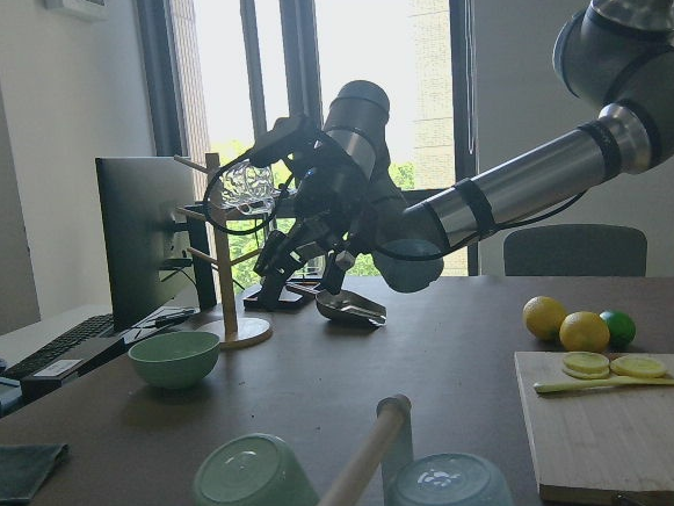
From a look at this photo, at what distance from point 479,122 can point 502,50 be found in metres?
0.29

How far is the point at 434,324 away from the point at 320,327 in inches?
8.38

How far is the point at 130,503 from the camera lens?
520 mm

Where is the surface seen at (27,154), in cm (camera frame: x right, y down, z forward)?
(-132.3, -41.9, 229.6)

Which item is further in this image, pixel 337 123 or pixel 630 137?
pixel 337 123

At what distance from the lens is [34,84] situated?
2318mm

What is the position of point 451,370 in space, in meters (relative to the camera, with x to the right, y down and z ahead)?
(0.166, 0.171, 0.781)

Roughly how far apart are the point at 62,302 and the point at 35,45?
1140mm

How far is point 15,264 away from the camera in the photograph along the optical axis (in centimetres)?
233.7

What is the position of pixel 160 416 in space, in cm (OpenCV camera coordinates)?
(-23.2, 21.5, 70.5)

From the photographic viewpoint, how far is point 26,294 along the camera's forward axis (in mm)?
2361

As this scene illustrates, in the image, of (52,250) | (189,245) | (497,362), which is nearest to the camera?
(497,362)

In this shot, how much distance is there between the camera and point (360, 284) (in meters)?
1.34

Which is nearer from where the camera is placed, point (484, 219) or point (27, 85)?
point (484, 219)

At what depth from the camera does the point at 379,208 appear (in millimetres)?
616

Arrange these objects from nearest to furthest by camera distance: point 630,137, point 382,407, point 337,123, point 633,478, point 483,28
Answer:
point 382,407 → point 633,478 → point 630,137 → point 337,123 → point 483,28

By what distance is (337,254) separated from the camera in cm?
54.1

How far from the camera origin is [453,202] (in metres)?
0.59

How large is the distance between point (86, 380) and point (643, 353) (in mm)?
850

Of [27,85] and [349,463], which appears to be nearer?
[349,463]

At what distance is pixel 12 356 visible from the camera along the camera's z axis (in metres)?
1.31

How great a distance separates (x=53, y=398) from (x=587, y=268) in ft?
5.25
